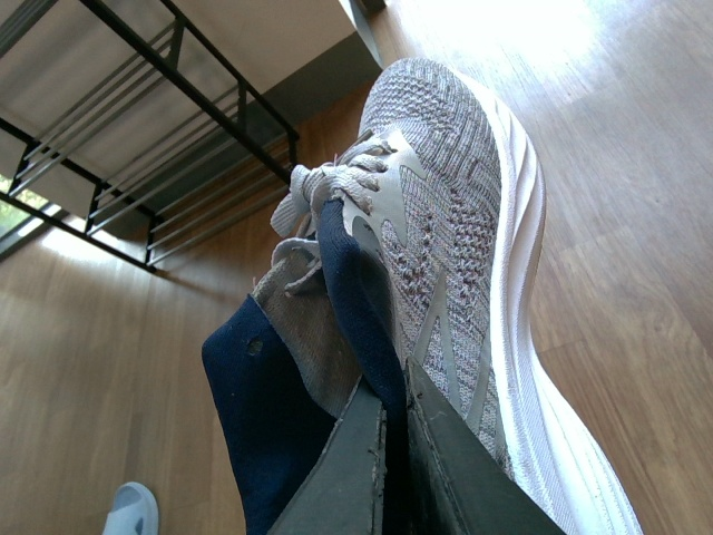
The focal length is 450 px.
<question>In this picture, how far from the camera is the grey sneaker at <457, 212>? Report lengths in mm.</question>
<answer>Its depth is about 151 mm.</answer>
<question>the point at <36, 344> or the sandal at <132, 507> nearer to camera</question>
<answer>That would be the sandal at <132, 507>.</answer>
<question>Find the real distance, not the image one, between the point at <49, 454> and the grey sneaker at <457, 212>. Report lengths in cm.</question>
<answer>The distance is about 124.0 cm.</answer>
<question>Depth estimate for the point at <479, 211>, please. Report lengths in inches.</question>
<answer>Depth: 6.0 in.</answer>
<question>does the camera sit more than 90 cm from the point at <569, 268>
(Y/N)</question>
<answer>N</answer>
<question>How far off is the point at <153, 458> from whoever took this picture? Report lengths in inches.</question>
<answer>I'd say 34.0 in.</answer>
